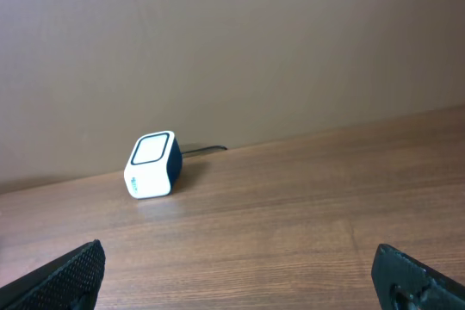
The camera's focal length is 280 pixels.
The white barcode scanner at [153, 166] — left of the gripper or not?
Yes.

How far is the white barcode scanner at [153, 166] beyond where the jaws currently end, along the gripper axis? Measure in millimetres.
Approx. 382 millimetres.

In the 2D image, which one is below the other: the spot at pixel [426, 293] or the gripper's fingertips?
The spot at pixel [426, 293].

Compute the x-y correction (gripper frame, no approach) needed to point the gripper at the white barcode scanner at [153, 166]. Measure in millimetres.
158 millimetres to the left, 162 millimetres down.

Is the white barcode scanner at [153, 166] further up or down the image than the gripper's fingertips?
Up.

